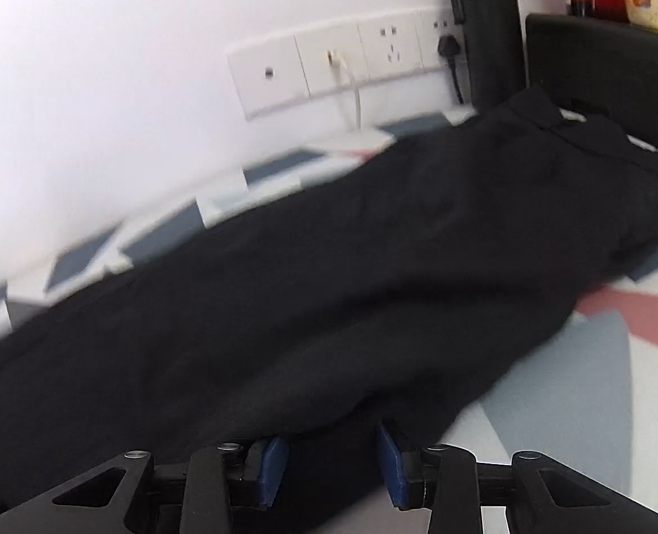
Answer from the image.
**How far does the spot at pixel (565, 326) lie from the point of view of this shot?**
roughly 8.2in

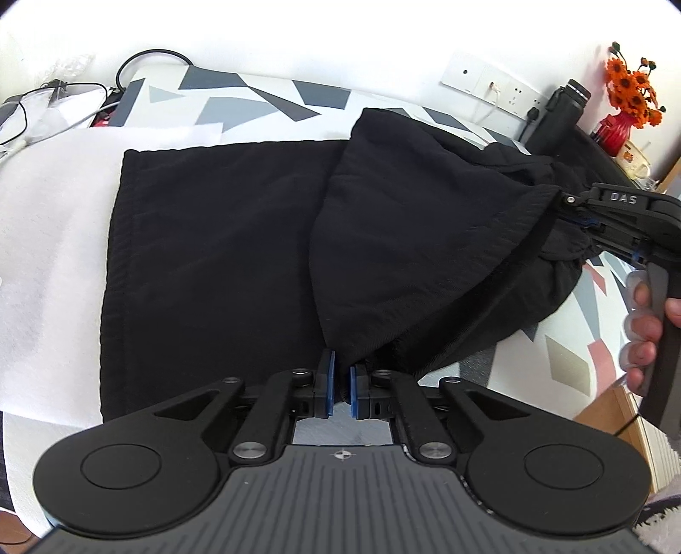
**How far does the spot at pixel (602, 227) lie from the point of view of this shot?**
roughly 7.8in

